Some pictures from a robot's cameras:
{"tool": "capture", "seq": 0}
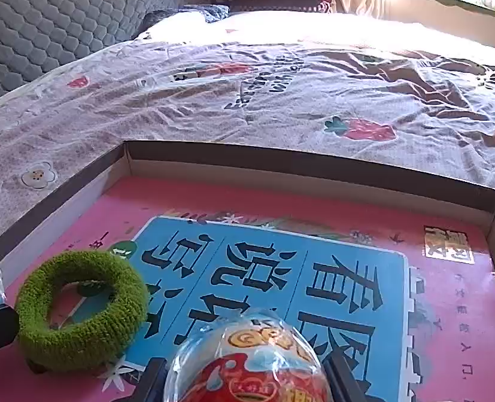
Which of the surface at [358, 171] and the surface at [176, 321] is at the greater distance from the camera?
The surface at [358, 171]
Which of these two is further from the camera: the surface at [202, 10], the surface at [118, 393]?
The surface at [202, 10]
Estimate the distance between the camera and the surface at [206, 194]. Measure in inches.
10.6 in
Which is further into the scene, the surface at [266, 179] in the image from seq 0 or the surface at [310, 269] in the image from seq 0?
The surface at [266, 179] in the image from seq 0
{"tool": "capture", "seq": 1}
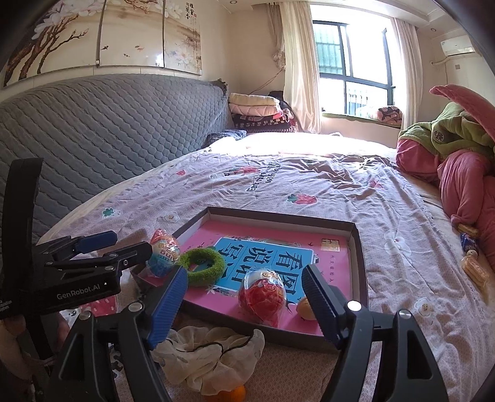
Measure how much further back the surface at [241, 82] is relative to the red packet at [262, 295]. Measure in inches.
90.5 in
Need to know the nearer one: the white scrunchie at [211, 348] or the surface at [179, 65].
The white scrunchie at [211, 348]
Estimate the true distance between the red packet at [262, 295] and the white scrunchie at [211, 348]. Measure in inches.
2.8 in
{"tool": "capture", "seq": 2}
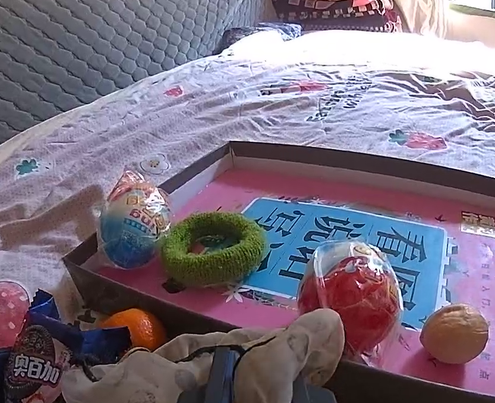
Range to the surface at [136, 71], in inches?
38.5 in
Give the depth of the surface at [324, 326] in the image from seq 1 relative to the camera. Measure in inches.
2.7 in
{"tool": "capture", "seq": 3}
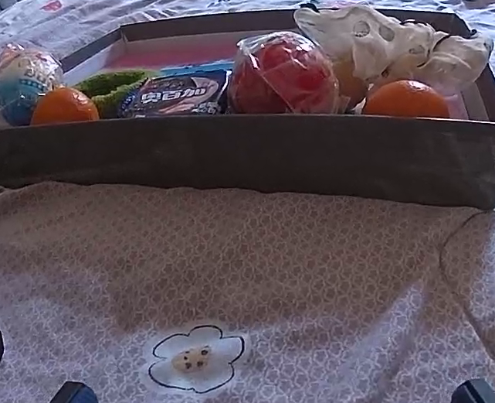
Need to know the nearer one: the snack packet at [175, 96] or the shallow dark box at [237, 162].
The shallow dark box
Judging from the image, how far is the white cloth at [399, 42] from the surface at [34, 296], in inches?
7.8 in
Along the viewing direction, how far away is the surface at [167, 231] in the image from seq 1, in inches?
14.6 in
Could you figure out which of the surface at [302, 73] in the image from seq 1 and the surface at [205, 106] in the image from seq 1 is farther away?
The surface at [302, 73] in the image from seq 1
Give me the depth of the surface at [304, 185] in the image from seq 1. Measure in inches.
21.2 in
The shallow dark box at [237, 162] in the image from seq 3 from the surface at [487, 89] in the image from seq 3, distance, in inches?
5.3 in
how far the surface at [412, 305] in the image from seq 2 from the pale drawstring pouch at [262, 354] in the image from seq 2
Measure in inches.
5.3 in
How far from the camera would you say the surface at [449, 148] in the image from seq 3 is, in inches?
6.8 in
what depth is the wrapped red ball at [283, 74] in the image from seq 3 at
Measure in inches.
7.6 in
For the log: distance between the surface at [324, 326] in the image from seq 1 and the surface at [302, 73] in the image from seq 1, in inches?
110.6 in
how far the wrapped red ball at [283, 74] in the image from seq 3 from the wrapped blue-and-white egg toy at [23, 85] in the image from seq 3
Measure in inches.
6.5 in
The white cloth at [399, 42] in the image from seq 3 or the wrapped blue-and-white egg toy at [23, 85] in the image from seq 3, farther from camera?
The wrapped blue-and-white egg toy
